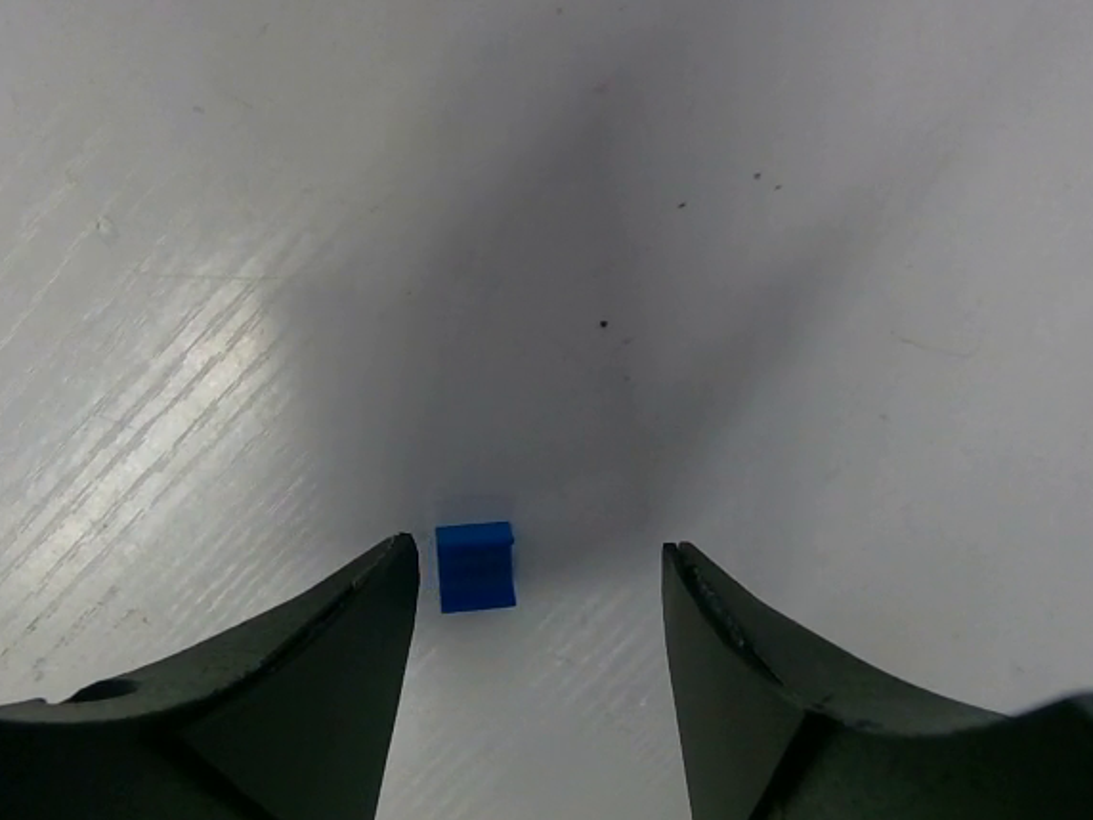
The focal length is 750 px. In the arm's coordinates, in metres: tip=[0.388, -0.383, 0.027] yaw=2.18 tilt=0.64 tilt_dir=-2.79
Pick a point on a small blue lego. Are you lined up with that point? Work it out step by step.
Small blue lego: at (474, 553)
Going straight down, the gripper lands at: (529, 532)
Error right in the picture ≈ -0.013 m
Error up in the picture ≈ -0.002 m
Picture right, in the arm's axes = (cos(yaw), sin(yaw)) = (cos(2.18), sin(2.18)) = (-0.572, 0.820)
Picture up, in the arm's axes = (-sin(yaw), cos(yaw)) = (-0.820, -0.572)
Move = error right × picture right + error up × picture up = -0.013 × (-0.572, 0.820) + (-0.002) × (-0.820, -0.572) = (0.009, -0.010) m
New position = tip + move = (0.388, -0.383) + (0.009, -0.010) = (0.397, -0.393) m
Distance to move = √(0.009² + (-0.010)²) = 0.013 m
Lined up (within 0.02 m)? 0.013 < 0.02, so yes
